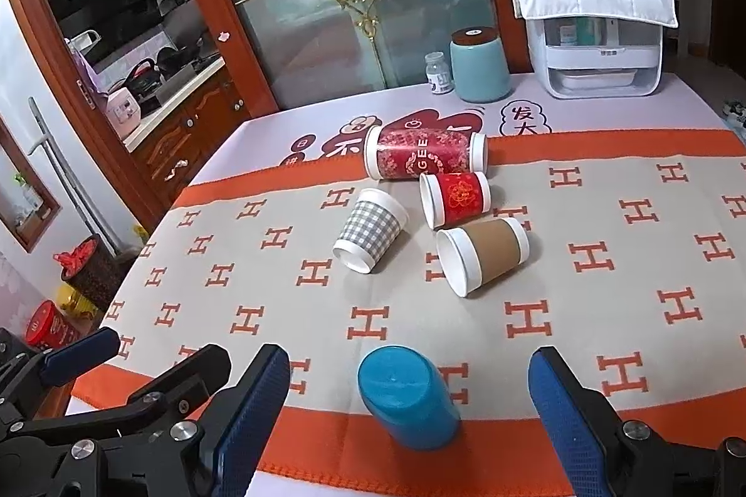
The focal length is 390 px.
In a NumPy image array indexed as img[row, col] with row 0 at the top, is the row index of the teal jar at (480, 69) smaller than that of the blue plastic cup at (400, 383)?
yes
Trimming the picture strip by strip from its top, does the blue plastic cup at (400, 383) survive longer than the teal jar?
yes
